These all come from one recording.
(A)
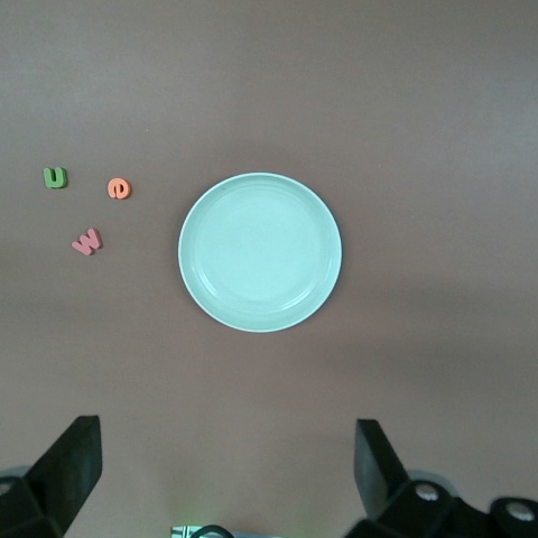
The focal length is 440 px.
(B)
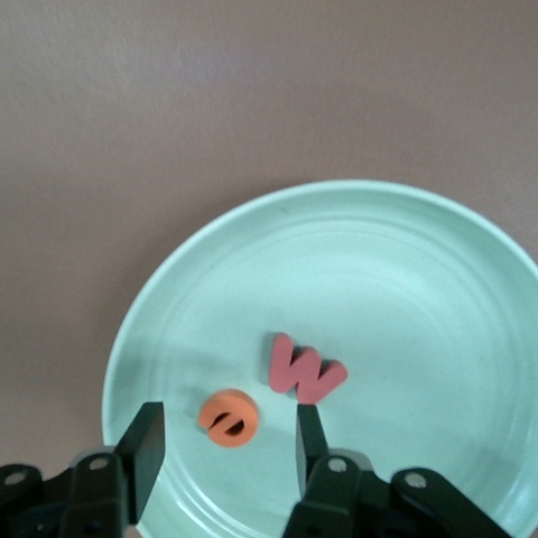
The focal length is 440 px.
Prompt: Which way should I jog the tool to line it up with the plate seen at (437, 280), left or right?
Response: right

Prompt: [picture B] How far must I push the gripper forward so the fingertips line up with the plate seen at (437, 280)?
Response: ~31 mm

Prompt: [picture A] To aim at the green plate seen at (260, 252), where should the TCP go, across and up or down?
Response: right 15 mm; up 37 mm

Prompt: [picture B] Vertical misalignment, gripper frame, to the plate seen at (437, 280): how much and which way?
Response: up 52 mm

